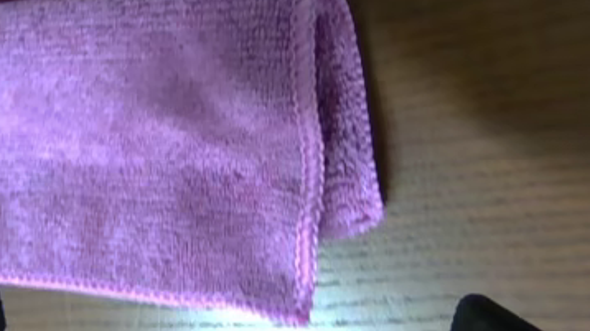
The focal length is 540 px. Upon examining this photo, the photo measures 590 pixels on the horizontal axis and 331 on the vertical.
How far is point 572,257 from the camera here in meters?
0.140

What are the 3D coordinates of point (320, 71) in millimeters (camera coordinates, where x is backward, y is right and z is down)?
(-122, 5, -21)

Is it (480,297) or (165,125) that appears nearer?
(480,297)

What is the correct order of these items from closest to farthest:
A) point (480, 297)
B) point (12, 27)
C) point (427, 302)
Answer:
point (480, 297), point (12, 27), point (427, 302)

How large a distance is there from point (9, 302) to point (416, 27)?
0.163 metres

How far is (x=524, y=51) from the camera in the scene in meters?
0.133

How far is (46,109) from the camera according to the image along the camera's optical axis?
0.136 m

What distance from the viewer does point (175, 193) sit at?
0.459 feet

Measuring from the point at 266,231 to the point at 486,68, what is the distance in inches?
2.62

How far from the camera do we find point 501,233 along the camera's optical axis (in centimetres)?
14.2

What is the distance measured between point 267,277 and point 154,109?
50 millimetres

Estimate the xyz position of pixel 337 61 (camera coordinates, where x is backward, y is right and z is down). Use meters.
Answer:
(-0.124, 0.009, -0.024)

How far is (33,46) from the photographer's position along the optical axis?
0.126 metres

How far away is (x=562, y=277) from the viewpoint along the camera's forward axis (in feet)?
0.464

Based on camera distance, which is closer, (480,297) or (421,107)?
(480,297)

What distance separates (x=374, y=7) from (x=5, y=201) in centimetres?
12.0

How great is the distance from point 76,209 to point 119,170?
0.019 metres

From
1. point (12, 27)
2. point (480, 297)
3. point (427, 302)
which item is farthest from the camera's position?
point (427, 302)

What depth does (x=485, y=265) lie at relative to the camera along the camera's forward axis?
14.5 cm

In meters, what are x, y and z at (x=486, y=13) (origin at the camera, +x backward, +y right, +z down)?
(-0.132, 0.045, -0.036)

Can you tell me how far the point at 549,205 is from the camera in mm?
139
